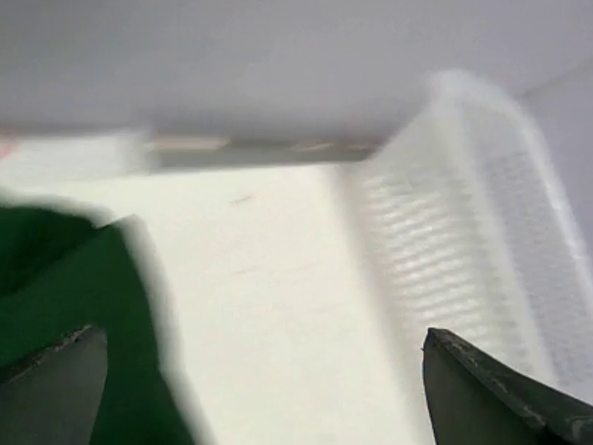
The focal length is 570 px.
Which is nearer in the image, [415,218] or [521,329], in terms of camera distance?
[521,329]

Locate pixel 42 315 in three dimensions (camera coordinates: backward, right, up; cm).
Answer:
(-23.4, -10.7, -3.9)

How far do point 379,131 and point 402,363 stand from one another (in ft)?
0.668

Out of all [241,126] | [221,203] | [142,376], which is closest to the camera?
[142,376]

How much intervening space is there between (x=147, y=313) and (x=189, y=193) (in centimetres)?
8.6

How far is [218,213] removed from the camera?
34.8 cm

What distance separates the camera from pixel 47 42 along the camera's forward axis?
0.220 m

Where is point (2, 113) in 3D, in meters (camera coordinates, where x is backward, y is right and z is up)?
(-0.252, -0.130, 0.048)

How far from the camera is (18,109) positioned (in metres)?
0.253

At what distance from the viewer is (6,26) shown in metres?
0.204

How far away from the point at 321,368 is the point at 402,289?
0.122m

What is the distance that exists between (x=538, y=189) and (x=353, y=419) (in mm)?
353

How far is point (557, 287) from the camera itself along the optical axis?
0.596m

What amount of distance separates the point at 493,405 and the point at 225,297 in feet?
0.797

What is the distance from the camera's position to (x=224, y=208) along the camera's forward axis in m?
0.355

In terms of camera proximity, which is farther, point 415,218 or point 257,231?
point 415,218

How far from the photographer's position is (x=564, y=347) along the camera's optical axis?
1.942ft

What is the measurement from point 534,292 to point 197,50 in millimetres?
476

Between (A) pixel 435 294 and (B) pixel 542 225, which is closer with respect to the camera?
(A) pixel 435 294

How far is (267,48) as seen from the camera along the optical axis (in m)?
0.300

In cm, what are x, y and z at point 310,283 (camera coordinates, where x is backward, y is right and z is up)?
(-39.6, 1.0, -4.3)

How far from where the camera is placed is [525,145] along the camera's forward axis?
1.993 ft

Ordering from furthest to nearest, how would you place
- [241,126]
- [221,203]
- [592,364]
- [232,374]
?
[592,364]
[241,126]
[221,203]
[232,374]
